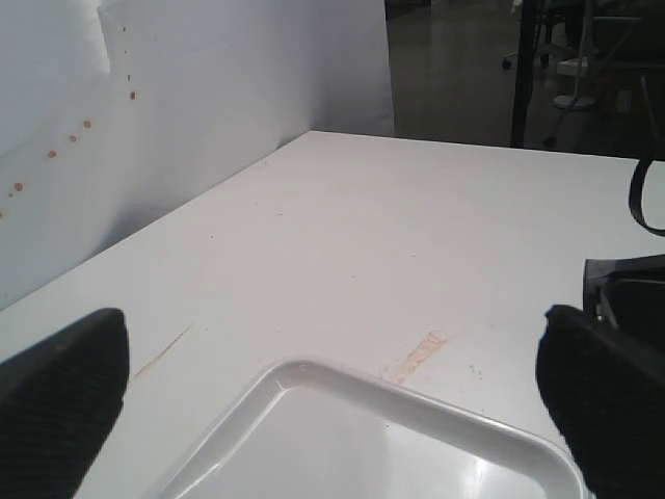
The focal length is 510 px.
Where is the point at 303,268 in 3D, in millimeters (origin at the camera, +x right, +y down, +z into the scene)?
(-25, 39, 471)

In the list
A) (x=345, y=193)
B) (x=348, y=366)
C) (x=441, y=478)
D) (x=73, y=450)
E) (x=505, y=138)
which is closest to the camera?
(x=73, y=450)

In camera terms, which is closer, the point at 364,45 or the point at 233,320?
the point at 233,320

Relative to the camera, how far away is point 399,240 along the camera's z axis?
49.6 cm

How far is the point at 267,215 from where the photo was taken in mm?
576

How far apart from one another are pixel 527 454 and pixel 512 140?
1.284m

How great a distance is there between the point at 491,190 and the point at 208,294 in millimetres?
329

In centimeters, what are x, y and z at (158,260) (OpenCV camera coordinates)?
(-17.2, 3.4, 51.1)

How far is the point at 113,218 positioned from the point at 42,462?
0.517 m

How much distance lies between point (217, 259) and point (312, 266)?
0.099m

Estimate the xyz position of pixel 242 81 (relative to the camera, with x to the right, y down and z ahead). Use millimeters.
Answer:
(-116, -190, 673)

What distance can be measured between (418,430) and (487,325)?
111 mm

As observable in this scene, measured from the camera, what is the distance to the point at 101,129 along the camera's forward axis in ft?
1.689

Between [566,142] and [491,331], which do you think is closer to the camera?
[491,331]

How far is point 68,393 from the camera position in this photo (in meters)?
0.083

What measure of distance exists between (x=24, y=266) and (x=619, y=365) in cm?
50.9

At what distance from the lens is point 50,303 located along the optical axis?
463mm

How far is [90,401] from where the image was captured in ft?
0.290

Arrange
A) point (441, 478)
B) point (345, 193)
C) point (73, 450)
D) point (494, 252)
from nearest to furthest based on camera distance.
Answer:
point (73, 450) → point (441, 478) → point (494, 252) → point (345, 193)

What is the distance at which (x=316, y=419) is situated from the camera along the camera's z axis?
1.032ft

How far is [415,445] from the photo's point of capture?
29.2 centimetres

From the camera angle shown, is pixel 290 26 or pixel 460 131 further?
pixel 460 131

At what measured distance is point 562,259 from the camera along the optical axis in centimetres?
44.3
